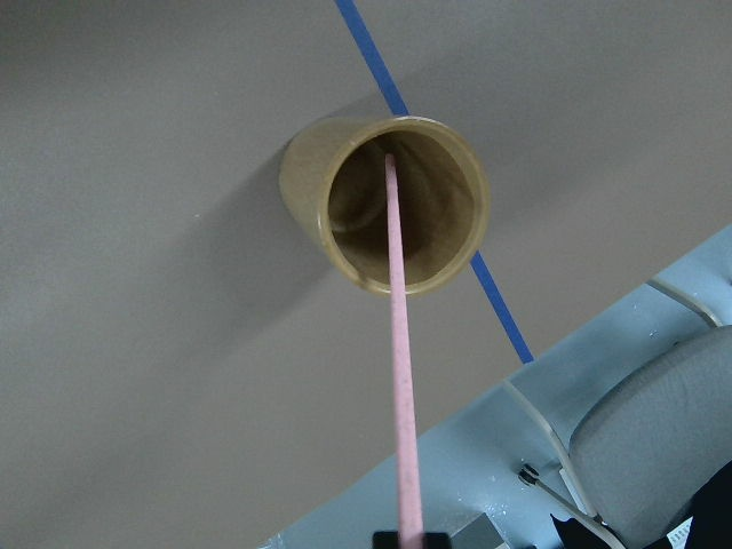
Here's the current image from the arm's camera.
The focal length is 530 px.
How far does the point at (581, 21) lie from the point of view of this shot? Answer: 36.9 cm.
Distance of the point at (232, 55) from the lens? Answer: 31.7 cm.
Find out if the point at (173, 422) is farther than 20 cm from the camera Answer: Yes.
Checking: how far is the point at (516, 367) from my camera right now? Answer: 43.8 cm.
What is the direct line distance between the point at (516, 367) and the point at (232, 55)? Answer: 31.6 cm.
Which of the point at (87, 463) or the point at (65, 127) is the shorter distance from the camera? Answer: The point at (65, 127).
